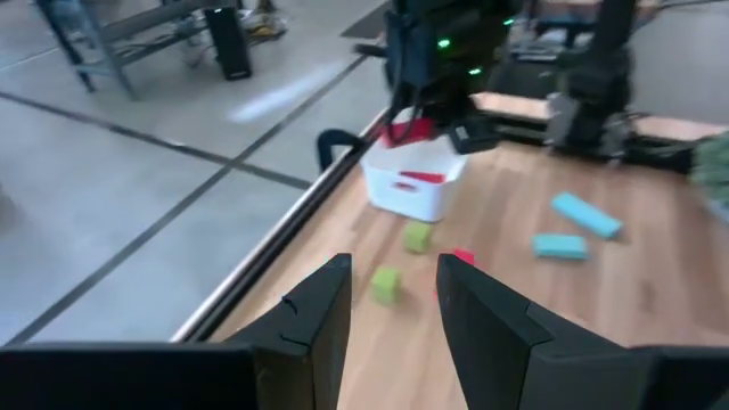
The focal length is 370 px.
What depth would a depth sensor at the camera report for the point at column 199, row 103? A rough figure will do. Answer: 3.0 meters
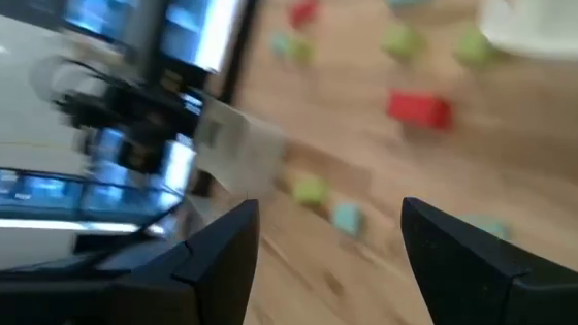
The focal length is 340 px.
What depth would a depth sensor at the camera report for the point at column 173, row 115? A rough figure will do. Answer: 0.6 meters
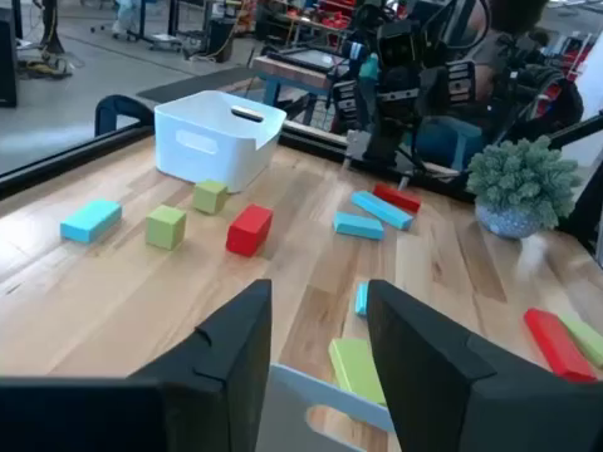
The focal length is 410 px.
What depth would a depth sensor at the camera report for the point at column 341, row 312? A rough figure will do. Answer: 0.4 meters
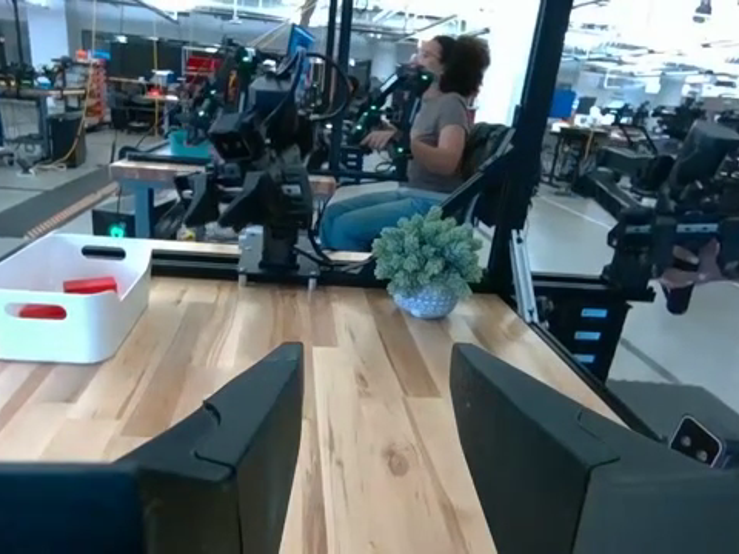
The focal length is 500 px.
What depth would a depth sensor at the camera report for the point at column 307, row 385? A rough figure will do. Answer: 0.5 meters
